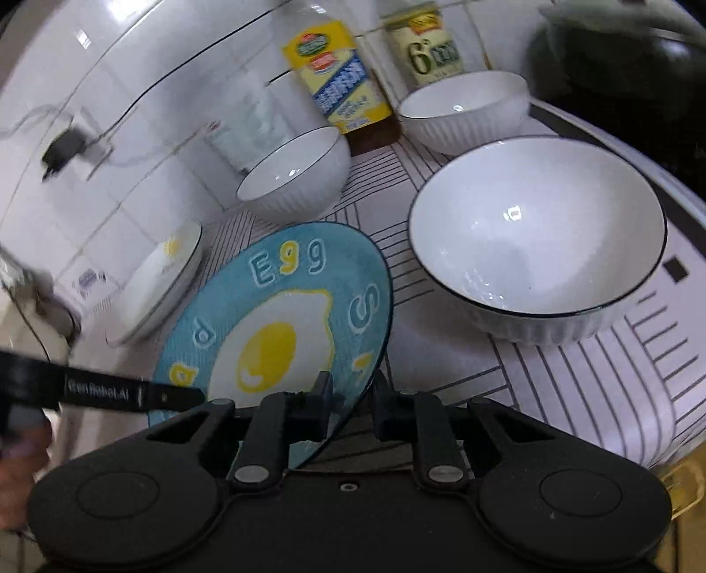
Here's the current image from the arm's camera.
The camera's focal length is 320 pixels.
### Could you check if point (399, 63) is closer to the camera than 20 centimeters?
No.

